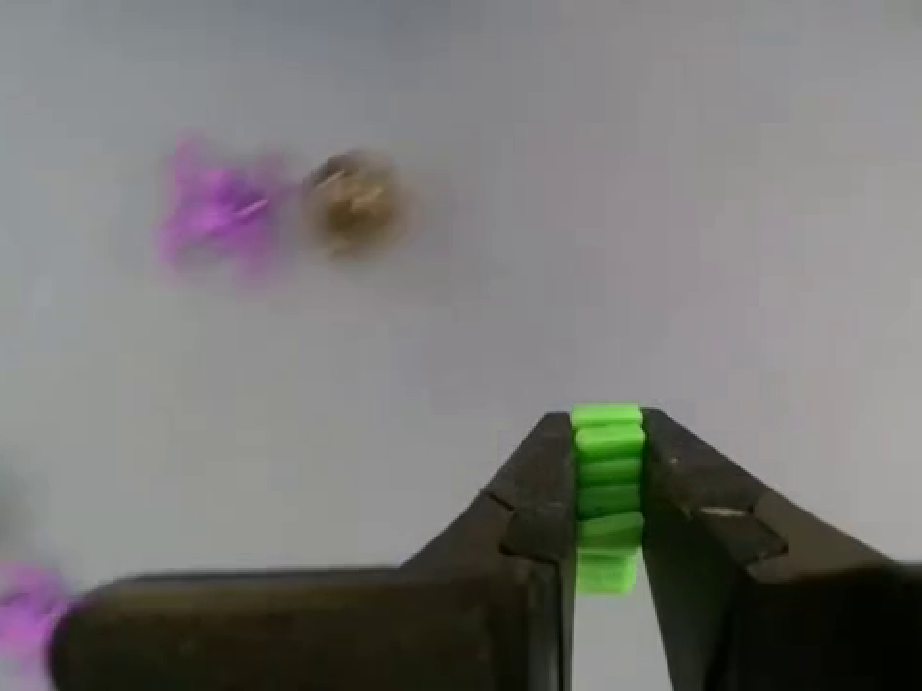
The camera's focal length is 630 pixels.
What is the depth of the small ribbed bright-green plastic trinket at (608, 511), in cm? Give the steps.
True size ≈ 3.1 cm
Endpoints: (608, 404), (608, 594)
Size in the image = 594 - 404 = 190 px
Distance from the camera = focal length · true size / size in the image = 630 · 3.1 / 190 = 10.3 cm
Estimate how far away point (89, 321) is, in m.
0.140
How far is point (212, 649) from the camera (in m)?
0.036
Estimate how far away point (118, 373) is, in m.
0.142
